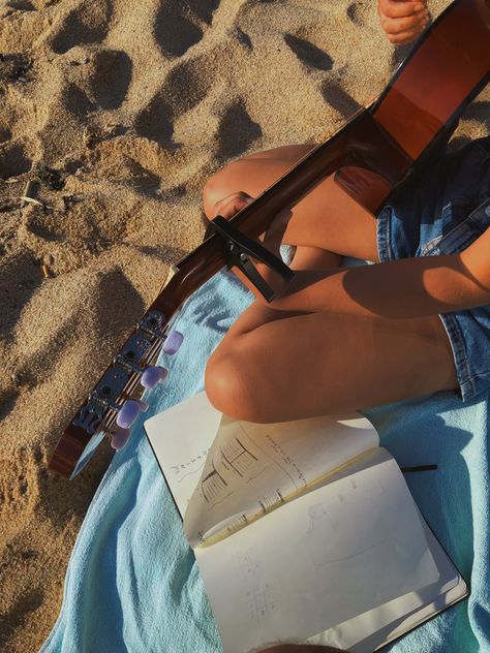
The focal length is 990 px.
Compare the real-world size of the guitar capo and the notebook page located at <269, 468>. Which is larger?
The notebook page is bigger in reality.

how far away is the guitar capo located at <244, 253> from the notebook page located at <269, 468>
My estimate is 251 mm.

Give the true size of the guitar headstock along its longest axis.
That's around 161 mm.

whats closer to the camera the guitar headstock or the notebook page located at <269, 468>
That's the guitar headstock.

